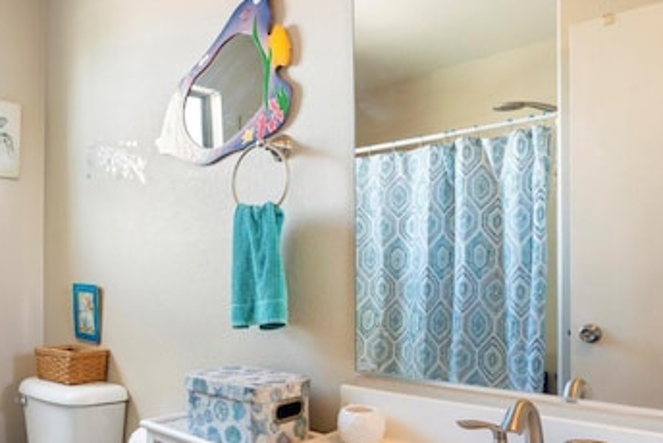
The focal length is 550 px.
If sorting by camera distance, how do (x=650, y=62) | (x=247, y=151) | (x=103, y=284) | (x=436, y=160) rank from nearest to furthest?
(x=650, y=62) < (x=436, y=160) < (x=247, y=151) < (x=103, y=284)

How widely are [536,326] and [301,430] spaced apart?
0.52 m

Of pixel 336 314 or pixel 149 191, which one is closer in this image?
pixel 336 314

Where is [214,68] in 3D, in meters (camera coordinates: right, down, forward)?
(-0.35, -0.44, 1.61)

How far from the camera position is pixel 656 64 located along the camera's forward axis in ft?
3.44

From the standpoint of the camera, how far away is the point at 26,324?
2078mm

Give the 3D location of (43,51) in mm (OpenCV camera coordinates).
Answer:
(-1244, -737, 2277)

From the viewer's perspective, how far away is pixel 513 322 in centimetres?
112

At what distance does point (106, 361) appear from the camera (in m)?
1.85

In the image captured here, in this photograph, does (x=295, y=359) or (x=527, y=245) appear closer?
(x=527, y=245)

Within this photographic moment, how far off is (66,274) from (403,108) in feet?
4.91

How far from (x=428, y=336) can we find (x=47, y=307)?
1.69m

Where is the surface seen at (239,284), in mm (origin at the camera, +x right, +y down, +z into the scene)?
(-227, 154, 1312)

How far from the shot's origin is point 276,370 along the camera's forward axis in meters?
1.36

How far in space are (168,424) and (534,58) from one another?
112cm

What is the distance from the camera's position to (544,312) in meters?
1.09

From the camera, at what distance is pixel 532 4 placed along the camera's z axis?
1.19 meters

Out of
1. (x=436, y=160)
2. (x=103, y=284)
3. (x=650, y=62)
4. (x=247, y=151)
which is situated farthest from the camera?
(x=103, y=284)

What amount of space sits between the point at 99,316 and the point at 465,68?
4.72 ft

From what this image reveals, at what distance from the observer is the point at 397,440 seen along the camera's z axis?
3.82 ft

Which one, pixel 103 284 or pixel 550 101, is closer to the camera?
pixel 550 101

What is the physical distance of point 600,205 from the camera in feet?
3.48

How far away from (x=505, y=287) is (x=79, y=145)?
1.66 meters
